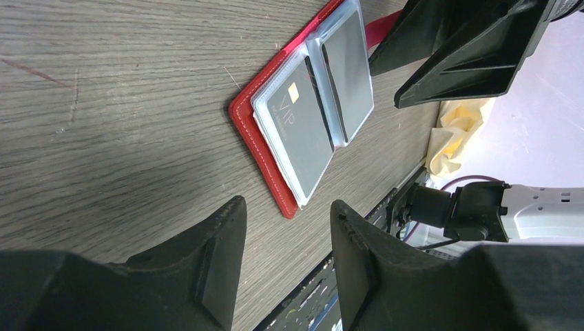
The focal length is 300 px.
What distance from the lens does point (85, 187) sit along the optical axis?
0.357 feet

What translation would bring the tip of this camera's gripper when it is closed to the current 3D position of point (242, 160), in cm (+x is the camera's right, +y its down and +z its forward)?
(-2.6, -2.2, 2.4)

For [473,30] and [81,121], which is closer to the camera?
[81,121]

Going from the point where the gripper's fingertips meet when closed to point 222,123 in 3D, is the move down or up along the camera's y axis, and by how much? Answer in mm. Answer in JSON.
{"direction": "up", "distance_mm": 41}

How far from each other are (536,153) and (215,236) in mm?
790

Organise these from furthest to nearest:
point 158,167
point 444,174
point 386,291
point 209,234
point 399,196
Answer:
1. point 444,174
2. point 399,196
3. point 158,167
4. point 209,234
5. point 386,291

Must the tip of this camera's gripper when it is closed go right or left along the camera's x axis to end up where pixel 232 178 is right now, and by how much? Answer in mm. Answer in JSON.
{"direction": "left", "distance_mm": 31}

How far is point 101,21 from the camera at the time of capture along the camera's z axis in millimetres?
102

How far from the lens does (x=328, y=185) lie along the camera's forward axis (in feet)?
0.89

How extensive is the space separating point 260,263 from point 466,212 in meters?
0.36

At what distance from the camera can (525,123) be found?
0.64 m

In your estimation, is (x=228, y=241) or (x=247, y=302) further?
(x=247, y=302)

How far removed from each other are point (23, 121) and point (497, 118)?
2.634ft

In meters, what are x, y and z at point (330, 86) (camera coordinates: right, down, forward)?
(0.028, -0.058, 0.214)

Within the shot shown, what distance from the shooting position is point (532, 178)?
66.5cm

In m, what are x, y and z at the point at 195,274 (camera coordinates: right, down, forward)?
(-0.023, 0.026, 0.072)

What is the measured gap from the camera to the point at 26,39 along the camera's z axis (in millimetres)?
88

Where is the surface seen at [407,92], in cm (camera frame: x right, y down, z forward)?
(8.2, -5.3, 21.1)

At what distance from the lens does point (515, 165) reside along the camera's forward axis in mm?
677

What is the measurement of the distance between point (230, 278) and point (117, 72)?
0.09 m

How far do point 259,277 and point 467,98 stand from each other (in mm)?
203

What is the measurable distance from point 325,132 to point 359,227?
13.3 centimetres

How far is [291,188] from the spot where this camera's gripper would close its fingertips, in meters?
0.05

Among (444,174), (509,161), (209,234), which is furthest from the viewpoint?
(509,161)

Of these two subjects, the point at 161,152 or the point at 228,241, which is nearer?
the point at 228,241

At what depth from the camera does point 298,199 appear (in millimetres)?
213

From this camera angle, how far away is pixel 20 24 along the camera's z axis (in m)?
0.09
